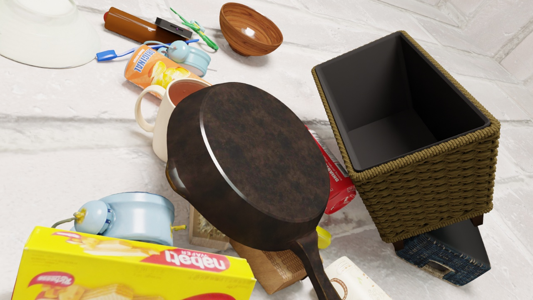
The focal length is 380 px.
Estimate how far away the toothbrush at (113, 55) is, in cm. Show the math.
Opposite edges: (96, 60), (197, 39)
Actual size parallel to the image plane: about 17.7 cm
Size in the image = sqrt((197 - 96)^2 + (60 - 39)^2) = 103 px
Distance = focal length * actual size / size in the image = 380 * 17.7 / 103 = 65.3 cm
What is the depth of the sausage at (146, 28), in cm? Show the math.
Opposite edges: (103, 17), (191, 37)
Actual size parallel to the image plane: about 16.3 cm
Size in the image = sqrt((191 - 103)^2 + (37 - 17)^2) = 90 px
Distance = focal length * actual size / size in the image = 380 * 16.3 / 90 = 68.8 cm
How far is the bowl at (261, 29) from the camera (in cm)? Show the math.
Opposite edges: (220, 8), (280, 45)
Actual size parallel to the image plane: about 15.2 cm
Size in the image = sqrt((280 - 220)^2 + (45 - 8)^2) = 70 px
Distance = focal length * actual size / size in the image = 380 * 15.2 / 70 = 82.5 cm
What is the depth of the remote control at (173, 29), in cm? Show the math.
Opposite edges: (155, 20), (191, 36)
Actual size parallel to the image plane: about 7.3 cm
Size in the image = sqrt((191 - 155)^2 + (36 - 20)^2) = 39 px
Distance = focal length * actual size / size in the image = 380 * 7.3 / 39 = 71.1 cm
